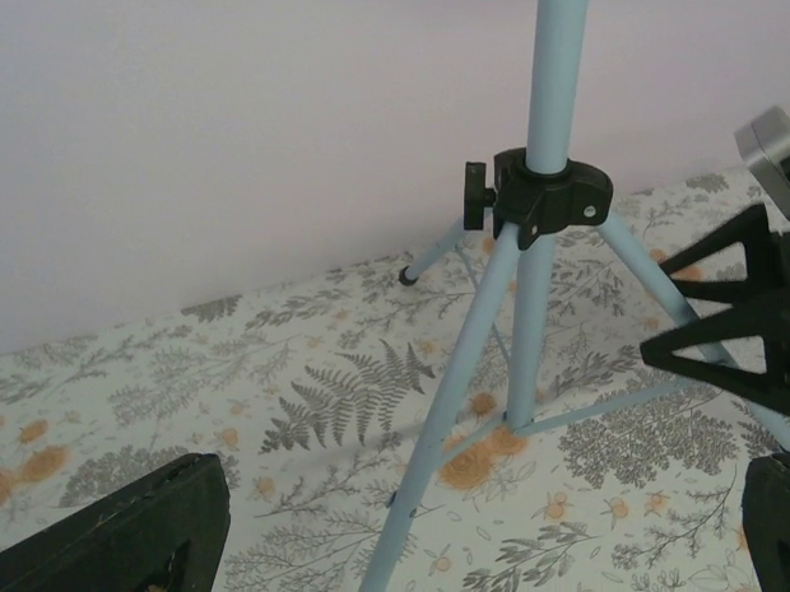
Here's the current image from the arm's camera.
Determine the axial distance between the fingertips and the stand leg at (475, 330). About 15.4 centimetres, forward only.
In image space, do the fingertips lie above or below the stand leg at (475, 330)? The fingertips appear below the stand leg at (475, 330) in the photo.
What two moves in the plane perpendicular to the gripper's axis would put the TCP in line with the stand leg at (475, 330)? You'd move 0.4 centimetres left and 5.7 centimetres down.
